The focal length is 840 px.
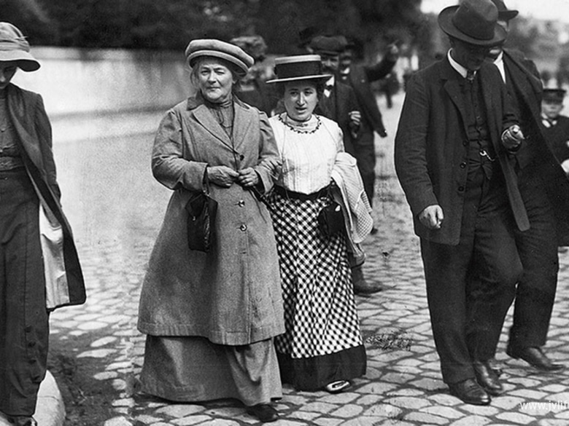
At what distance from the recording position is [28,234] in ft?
14.1

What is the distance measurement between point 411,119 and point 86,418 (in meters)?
2.42

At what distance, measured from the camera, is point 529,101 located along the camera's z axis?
4.81 m

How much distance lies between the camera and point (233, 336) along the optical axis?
4427mm

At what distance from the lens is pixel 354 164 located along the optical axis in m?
5.00

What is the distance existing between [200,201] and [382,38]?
364 inches

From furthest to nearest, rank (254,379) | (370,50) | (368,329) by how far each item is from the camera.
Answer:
(370,50) → (368,329) → (254,379)

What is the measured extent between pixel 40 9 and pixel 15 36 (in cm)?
187

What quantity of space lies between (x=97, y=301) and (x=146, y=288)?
2020 mm

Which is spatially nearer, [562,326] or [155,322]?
[155,322]

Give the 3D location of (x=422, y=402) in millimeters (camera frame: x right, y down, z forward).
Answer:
(739, 1019, 4537)

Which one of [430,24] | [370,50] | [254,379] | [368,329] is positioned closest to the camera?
[254,379]

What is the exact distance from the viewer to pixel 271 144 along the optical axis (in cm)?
468

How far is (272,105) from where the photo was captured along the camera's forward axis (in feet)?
24.0

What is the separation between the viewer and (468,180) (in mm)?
4587

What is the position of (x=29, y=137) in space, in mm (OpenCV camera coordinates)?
(-1303, -384, 4289)

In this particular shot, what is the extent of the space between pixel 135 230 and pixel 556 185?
4.20 metres

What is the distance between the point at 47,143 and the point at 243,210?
1083 millimetres

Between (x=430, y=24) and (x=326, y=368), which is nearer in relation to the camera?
(x=326, y=368)

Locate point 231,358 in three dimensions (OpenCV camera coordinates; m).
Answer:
(-0.28, 0.78, 4.53)

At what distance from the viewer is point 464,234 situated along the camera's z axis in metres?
4.64

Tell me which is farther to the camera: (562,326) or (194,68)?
(562,326)

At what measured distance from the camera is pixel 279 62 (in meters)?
4.86
